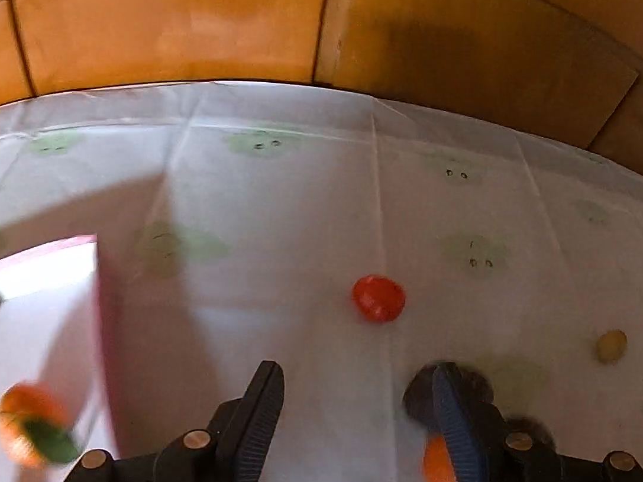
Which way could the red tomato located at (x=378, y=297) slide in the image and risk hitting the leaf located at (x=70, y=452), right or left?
Left.

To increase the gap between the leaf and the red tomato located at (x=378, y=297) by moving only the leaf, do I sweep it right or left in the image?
Left.

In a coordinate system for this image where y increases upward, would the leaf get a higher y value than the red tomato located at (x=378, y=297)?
No.

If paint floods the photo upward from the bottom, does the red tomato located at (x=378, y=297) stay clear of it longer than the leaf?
Yes.

